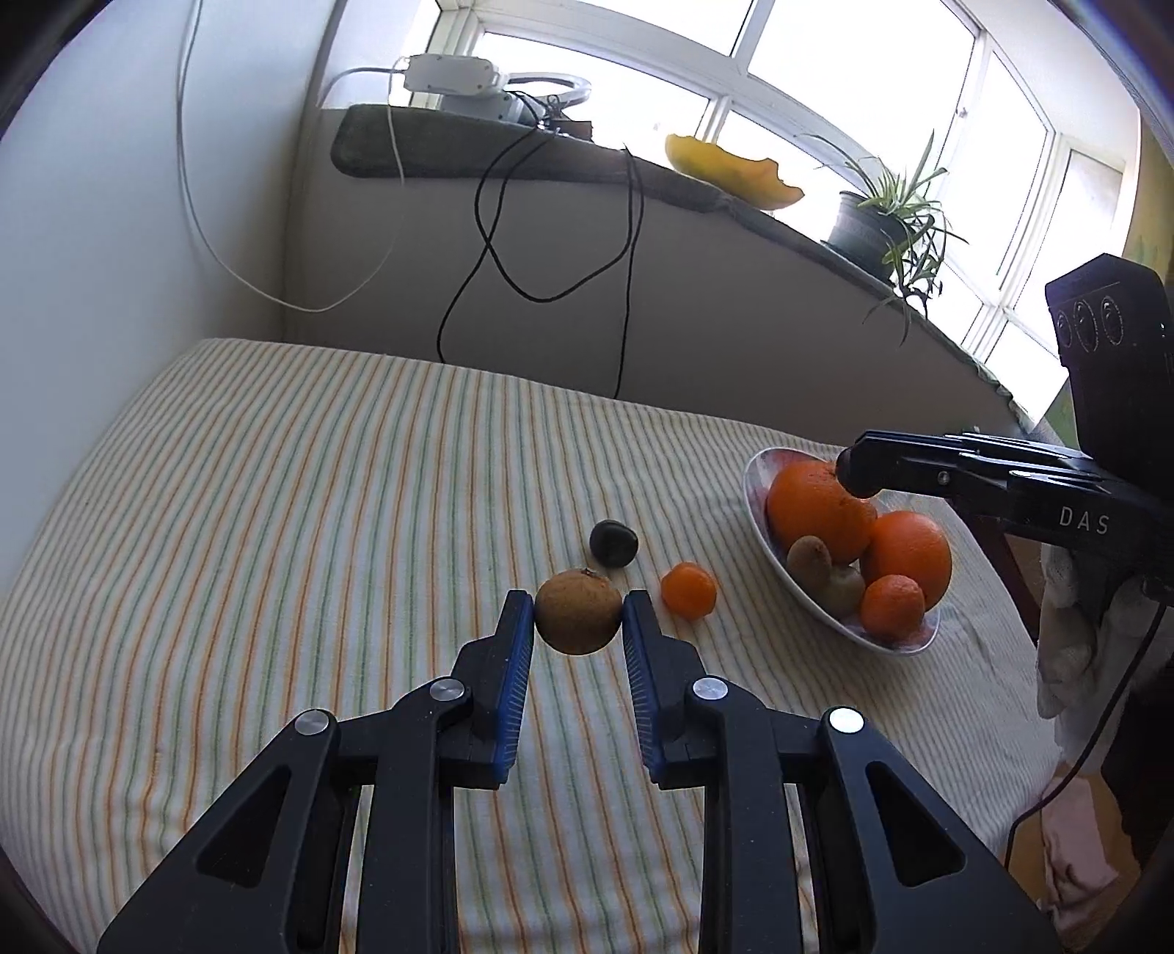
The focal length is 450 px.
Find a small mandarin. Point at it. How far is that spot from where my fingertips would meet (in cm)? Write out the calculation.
Where the fingertips would meet: at (577, 603), depth: about 13.1 cm
Small mandarin: at (687, 589), depth: about 20.4 cm
Ahead = object depth - fingertip depth = 20.4 - 13.1 = 7.3 cm
Right of the fingertips: about 5.2 cm
Down from the fingertips: about 1.4 cm
Distance = sqrt(ahead^2 + right^2 + down^2) = sqrt(7.3^2 + 5.2^2 + 1.4^2) = 9.1 cm
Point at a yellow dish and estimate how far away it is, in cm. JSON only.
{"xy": [727, 172], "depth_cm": 40.8}
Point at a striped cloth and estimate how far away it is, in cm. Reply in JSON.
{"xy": [293, 514], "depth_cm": 18.3}
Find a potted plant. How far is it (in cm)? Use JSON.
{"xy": [872, 227], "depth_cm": 45.6}
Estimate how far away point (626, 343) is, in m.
0.529
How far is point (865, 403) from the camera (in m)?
0.639
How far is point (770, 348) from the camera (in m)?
0.554
